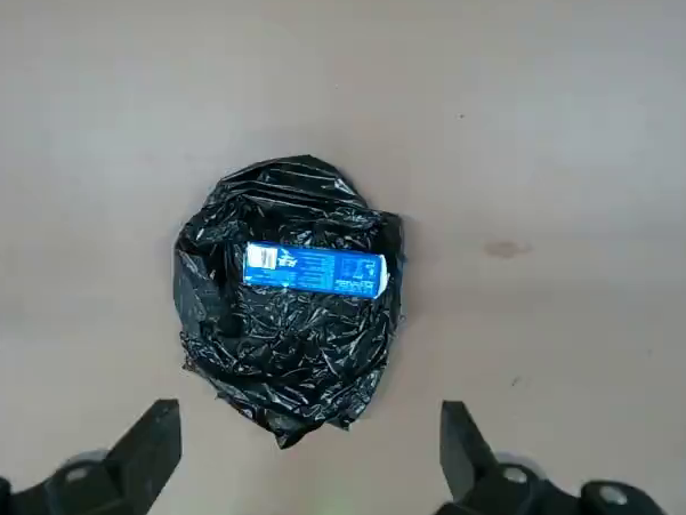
What depth would a depth sensor at the camera report for the blue cookie pack at 315,270? Report lengths in metres. Round it. Answer in JSON.
Answer:
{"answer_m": 0.57}
i need the depth for point 638,368
Report lengths in metres. Round it. Answer in JSON.
Answer:
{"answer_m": 0.67}
the depth at point 128,110? Report lengths in metres. Round it. Answer in JSON.
Answer:
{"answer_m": 0.60}
Range to point 151,455? Report lengths in metres. Round it. Answer in JSON.
Answer:
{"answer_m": 0.12}
Could you estimate how far point 490,145 is from the camera? Report lengths in metres. Round it. Answer in JSON.
Answer:
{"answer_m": 0.61}
How far does the camera sit from the black bag at 290,348? Report lengths in metres. Round it. Answer in JSON.
Answer:
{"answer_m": 0.65}
Could you check which is nearer to the camera, point 393,444 or point 645,512? Answer in JSON.
Answer:
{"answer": "point 645,512"}
From where this photo was taken, how far away is point 446,354? Report lengths in metres. Round it. Answer in JSON.
Answer:
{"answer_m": 0.66}
